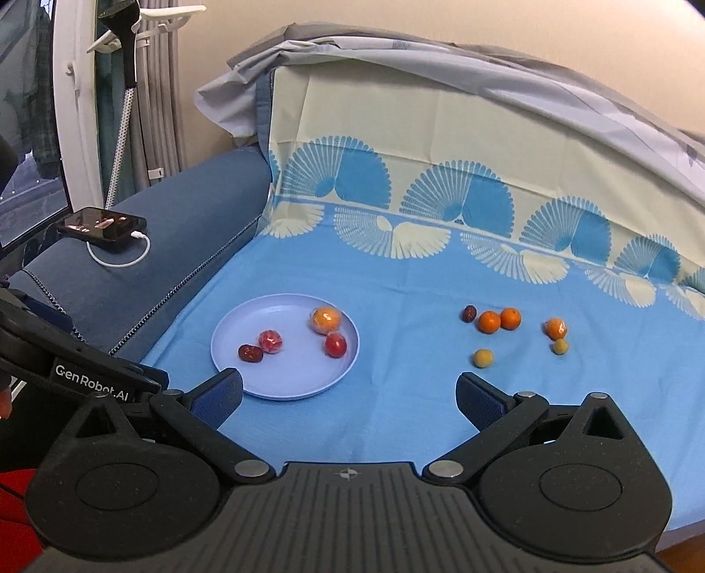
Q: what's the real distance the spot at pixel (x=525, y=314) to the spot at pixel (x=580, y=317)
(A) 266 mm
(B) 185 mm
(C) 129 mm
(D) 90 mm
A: C
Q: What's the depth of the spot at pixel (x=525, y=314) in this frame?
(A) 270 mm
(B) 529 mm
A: B
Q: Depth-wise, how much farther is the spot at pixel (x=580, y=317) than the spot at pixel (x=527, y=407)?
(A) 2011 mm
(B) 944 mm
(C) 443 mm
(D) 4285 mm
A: C
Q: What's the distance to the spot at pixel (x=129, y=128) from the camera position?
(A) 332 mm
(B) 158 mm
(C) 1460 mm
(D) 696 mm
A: D
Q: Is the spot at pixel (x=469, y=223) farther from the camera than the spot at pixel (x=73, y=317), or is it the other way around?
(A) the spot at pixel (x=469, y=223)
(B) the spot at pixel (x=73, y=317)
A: A
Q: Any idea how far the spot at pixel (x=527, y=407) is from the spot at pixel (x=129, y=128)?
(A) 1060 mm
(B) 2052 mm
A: A
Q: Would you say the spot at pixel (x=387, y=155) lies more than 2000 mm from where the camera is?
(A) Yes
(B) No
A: B
